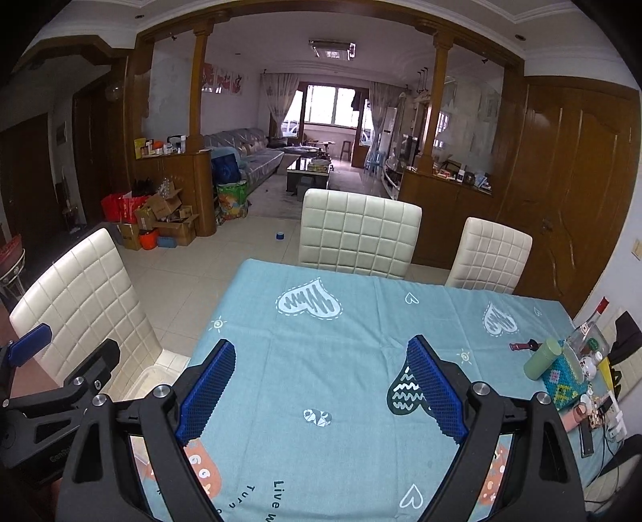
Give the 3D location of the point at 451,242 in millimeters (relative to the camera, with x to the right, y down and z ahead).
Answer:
(1245, -295, 2126)

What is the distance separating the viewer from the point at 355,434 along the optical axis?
1.189 feet

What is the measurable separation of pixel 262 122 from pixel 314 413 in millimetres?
6198

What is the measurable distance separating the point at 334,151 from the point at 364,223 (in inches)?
217.78

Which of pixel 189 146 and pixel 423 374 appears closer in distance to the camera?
pixel 423 374

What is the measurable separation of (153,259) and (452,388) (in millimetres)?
2454

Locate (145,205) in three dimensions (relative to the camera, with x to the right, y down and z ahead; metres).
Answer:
(-1.670, -0.637, 1.841)

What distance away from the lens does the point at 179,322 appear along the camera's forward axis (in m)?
1.43

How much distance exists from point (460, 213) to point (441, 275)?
2.135 feet

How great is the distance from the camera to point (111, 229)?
214.3 centimetres

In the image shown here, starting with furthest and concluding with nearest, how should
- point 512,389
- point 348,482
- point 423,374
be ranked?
point 512,389 → point 348,482 → point 423,374

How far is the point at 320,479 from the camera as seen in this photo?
290 mm

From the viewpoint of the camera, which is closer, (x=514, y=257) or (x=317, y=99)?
(x=514, y=257)

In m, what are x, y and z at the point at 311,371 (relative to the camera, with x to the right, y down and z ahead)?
(-0.020, 0.196, 0.465)

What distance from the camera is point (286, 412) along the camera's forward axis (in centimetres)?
38.8

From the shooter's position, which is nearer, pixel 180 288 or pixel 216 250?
pixel 180 288

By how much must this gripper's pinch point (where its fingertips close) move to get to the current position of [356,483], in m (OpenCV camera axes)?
(0.055, 0.300, 0.157)

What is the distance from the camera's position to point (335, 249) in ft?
2.75

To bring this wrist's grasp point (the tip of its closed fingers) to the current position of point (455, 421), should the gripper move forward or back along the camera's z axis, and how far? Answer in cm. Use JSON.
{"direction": "back", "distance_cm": 6.3}

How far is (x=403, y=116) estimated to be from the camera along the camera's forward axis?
409.3cm

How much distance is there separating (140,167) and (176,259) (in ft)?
3.63

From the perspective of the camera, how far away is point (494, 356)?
0.52 meters

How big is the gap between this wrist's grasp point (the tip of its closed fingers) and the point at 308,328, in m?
0.44

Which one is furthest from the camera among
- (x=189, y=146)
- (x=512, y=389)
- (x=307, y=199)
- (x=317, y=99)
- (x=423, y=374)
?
(x=317, y=99)

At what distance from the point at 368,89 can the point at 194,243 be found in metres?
5.19

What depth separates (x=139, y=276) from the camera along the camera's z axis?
1.71 metres

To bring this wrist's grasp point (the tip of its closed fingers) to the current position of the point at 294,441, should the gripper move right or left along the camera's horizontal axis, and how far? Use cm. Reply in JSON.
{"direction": "left", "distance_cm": 4.6}
